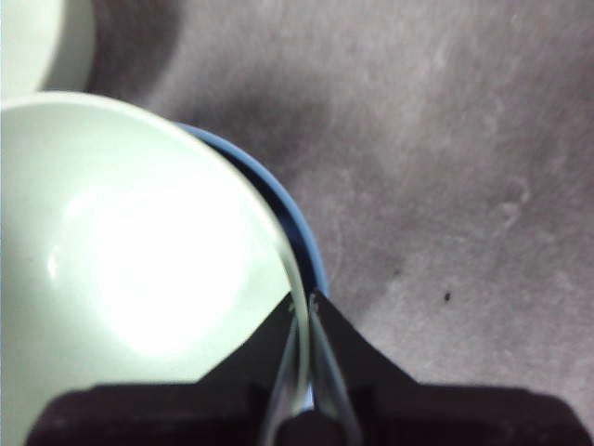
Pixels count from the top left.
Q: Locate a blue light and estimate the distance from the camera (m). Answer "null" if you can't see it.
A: null
Q: Checking: how far is the pale green bowl seen at (x=140, y=269) from my camera right now (m)? A rough figure will do. Reply in plain English. Answer "null" if you can't see it.
A: It's about 0.16 metres away.
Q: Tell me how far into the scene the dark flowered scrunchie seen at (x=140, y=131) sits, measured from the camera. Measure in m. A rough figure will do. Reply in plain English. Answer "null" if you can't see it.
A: null
Q: Not the pixel distance, the real one: how far is the spot at pixel (x=148, y=42) from the spot at pixel (x=135, y=184) (m)? A rough figure will do. Reply in plain English.
A: I get 0.10 metres.
